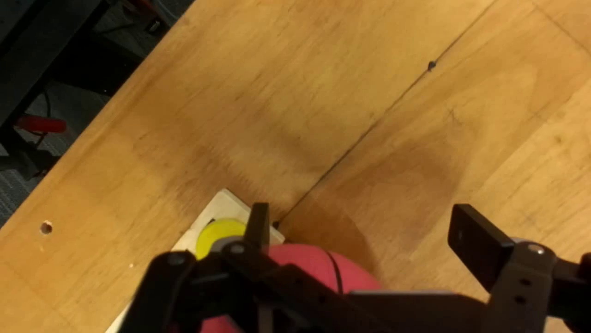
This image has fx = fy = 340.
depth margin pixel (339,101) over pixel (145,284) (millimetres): 127
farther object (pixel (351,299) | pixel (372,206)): pixel (372,206)
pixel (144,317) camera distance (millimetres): 84
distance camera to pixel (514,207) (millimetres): 219
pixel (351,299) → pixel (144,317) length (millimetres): 54
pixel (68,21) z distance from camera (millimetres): 350
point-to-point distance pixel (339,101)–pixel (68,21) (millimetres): 313
